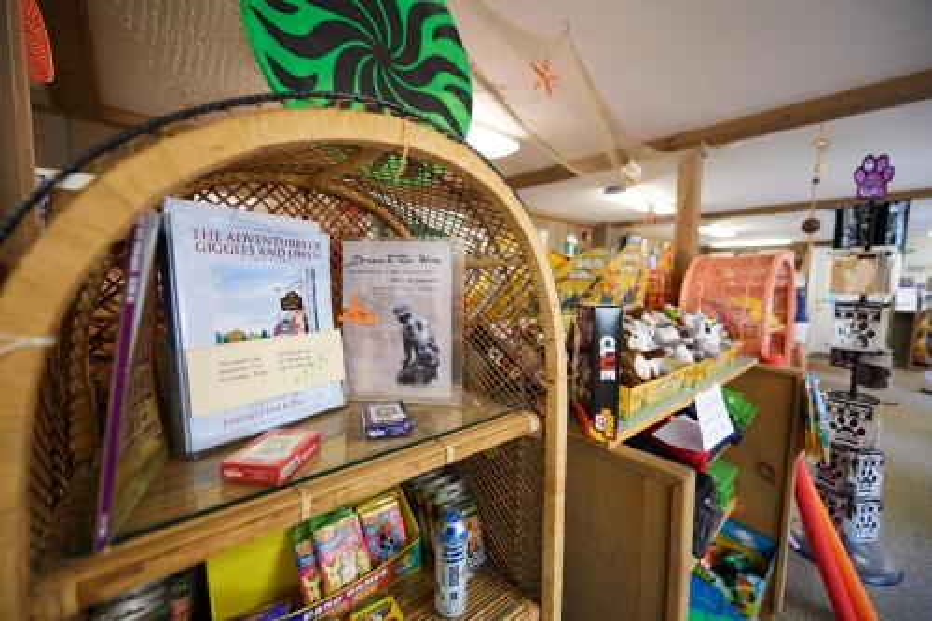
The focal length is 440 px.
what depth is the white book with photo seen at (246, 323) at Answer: 52.0 cm
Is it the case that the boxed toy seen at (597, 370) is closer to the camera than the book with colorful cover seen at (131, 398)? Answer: no
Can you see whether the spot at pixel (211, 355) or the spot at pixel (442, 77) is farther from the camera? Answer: the spot at pixel (442, 77)
